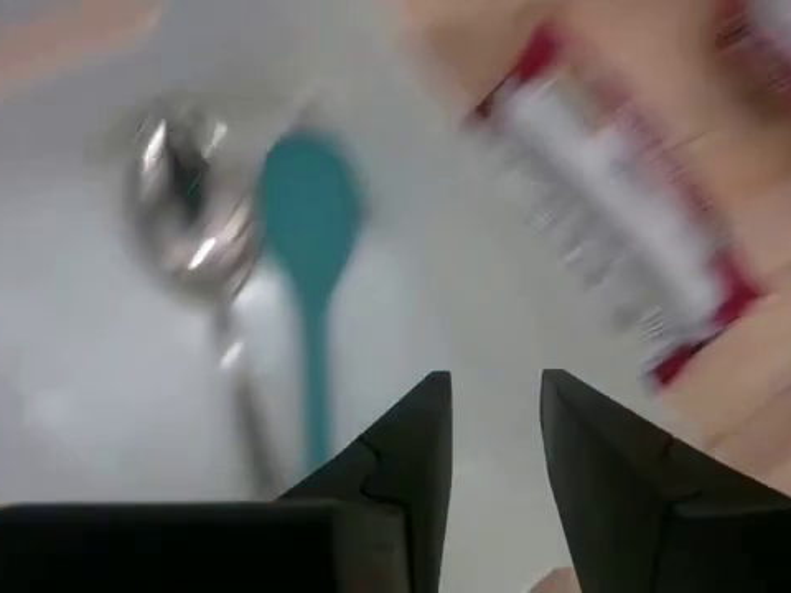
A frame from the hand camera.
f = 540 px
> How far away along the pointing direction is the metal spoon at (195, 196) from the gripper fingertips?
9.1 cm
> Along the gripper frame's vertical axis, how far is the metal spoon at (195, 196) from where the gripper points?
up: 2.6 cm
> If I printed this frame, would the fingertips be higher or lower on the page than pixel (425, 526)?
higher
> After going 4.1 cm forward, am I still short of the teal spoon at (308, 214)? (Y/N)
Y
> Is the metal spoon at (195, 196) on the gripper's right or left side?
left
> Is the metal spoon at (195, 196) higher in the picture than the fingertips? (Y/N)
Y
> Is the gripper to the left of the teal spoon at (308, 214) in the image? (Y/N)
N
